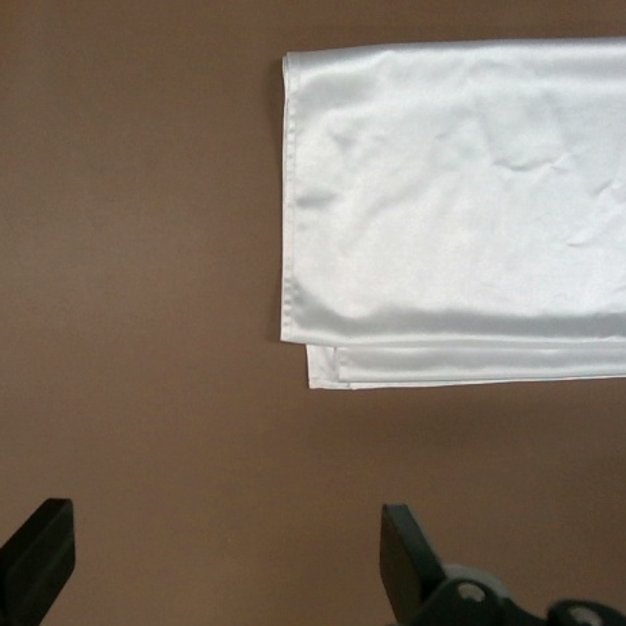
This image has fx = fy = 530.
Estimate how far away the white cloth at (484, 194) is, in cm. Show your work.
Real size: about 36.0 cm
Edges: (479, 42), (492, 381)
Size in pixels = sqrt((492 - 479)^2 + (381 - 42)^2) = 339 px
Depth = focal length * real size / size in pixels = 530 * 36.0 / 339 = 56.3 cm
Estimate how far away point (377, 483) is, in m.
0.588
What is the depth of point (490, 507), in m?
0.587
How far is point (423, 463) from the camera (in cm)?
58.5
